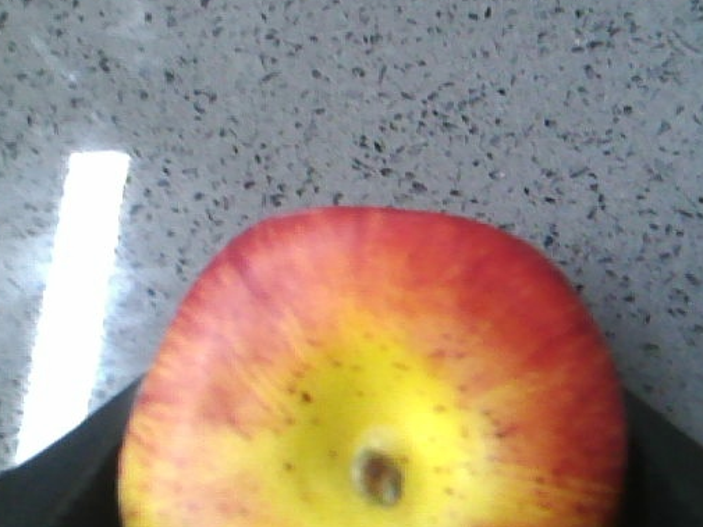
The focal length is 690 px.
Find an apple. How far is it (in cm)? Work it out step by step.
Location: (376, 422)
Opposite edges: (135, 403), (622, 403)
Apparent size = 622 − 135 = 487 px
Physical size ≈ 5.9 cm
Depth = focal length × physical size ÷ apparent size = 690 × 5.9 ÷ 487 = 8.4 cm
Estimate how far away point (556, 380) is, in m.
0.079
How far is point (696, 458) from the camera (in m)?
0.087
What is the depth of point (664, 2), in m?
0.163
